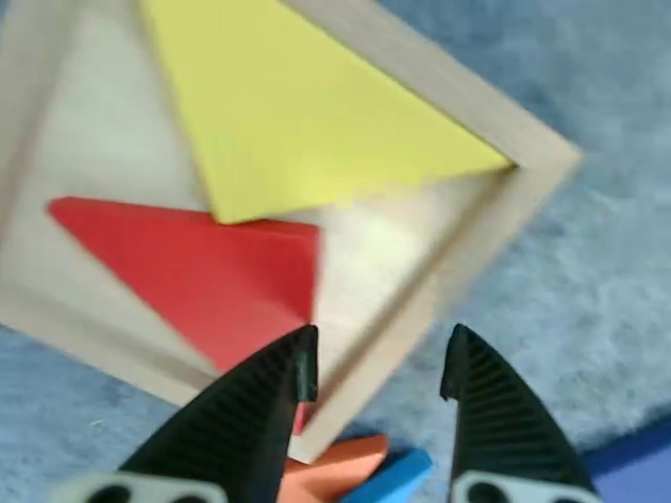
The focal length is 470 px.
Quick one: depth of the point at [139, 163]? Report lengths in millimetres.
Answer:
117 mm
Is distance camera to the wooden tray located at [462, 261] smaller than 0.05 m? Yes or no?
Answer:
No
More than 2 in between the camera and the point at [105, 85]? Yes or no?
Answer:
Yes
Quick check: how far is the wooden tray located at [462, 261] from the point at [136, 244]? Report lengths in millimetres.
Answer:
84 mm
